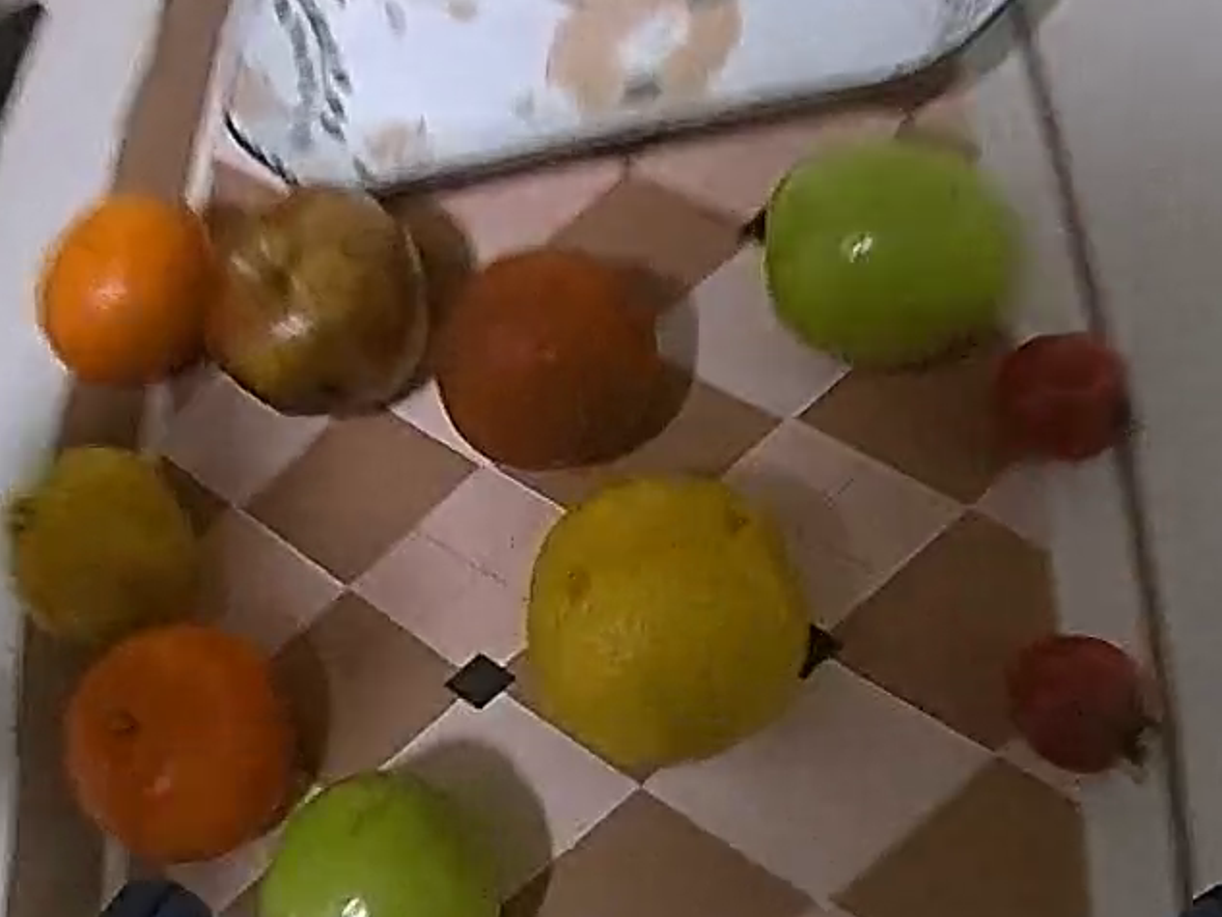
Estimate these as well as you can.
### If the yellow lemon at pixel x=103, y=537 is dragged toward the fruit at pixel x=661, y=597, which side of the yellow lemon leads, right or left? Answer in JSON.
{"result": "right"}

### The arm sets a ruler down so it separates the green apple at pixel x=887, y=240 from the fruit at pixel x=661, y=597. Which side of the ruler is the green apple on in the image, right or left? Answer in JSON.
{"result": "right"}

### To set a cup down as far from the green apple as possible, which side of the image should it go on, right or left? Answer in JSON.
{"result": "left"}

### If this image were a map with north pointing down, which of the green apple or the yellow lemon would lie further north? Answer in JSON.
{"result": "the yellow lemon"}

